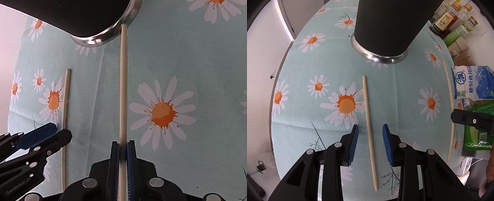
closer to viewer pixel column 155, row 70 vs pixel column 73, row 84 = pixel column 155, row 70
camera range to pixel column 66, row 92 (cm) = 23
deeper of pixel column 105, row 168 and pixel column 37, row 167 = pixel column 37, row 167
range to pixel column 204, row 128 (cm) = 15
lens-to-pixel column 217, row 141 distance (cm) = 14
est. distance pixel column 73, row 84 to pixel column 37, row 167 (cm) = 12
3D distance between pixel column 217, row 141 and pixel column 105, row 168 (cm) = 10
